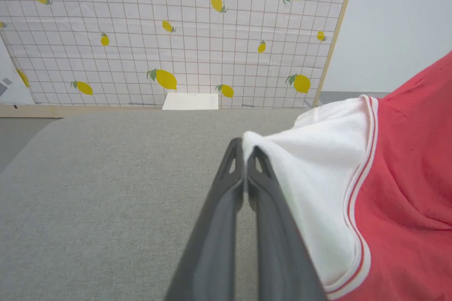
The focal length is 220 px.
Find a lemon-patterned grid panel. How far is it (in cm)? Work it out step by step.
Position in the image: (174, 36)
Edge pixels: (2, 40), (332, 40)
Span in the image = 332 - 2 = 330 px
Physical span ≈ 126.5 cm
Depth = focal length · physical span / span in the image = 220 · 126.5 / 330 = 84.3 cm
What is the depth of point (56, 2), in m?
0.728
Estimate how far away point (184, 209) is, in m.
0.282
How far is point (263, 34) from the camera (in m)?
0.869
